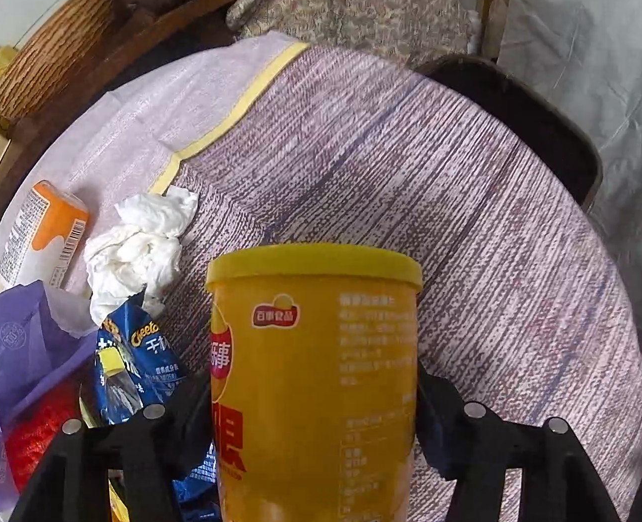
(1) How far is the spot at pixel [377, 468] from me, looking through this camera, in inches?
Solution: Depth: 2.4 in.
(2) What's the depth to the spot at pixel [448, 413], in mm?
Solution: It's roughly 70 mm from the lens.
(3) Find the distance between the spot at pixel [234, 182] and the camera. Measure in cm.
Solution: About 16.4 cm from the camera.
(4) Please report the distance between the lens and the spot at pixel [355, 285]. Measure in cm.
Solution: The camera is 7.0 cm from the spot at pixel [355, 285].
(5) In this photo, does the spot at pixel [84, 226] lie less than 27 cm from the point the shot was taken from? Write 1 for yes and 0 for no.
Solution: 1
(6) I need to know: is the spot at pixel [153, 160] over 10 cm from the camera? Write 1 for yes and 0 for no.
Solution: 1
